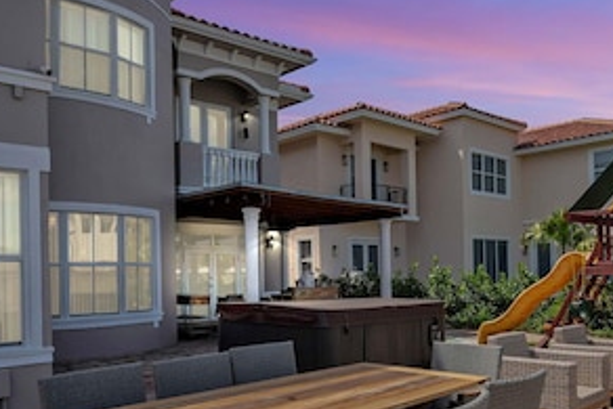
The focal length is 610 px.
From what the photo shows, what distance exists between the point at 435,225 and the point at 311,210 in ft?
23.9

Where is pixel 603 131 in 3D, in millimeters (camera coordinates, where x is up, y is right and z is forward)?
(2290, 9532, 19446)

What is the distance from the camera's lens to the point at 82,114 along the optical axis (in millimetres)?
11040

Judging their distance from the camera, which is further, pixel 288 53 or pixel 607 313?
pixel 288 53

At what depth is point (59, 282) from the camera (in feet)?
34.5

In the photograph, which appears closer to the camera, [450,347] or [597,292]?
[450,347]

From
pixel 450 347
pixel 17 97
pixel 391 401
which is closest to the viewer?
pixel 391 401

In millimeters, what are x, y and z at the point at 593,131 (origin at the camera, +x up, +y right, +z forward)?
(2373, 9536, 20180)

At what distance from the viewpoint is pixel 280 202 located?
12796 mm

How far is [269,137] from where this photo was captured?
49.8 feet

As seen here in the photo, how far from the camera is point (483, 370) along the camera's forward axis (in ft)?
14.6

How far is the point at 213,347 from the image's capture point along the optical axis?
11.7 m

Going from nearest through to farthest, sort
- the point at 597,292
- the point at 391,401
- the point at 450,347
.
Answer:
the point at 391,401 < the point at 450,347 < the point at 597,292

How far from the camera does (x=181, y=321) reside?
1316cm

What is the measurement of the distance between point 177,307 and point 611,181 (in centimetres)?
906

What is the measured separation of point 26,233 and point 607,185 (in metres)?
9.43

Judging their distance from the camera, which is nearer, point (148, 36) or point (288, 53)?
point (148, 36)

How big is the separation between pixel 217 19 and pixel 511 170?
39.2ft

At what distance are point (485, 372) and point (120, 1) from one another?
391 inches

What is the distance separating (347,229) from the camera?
1947 centimetres

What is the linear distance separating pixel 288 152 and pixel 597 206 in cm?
1142

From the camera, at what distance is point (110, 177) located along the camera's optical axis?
37.0 ft

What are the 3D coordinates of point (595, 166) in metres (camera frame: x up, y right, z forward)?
(1.19, 9.56, 19.95)
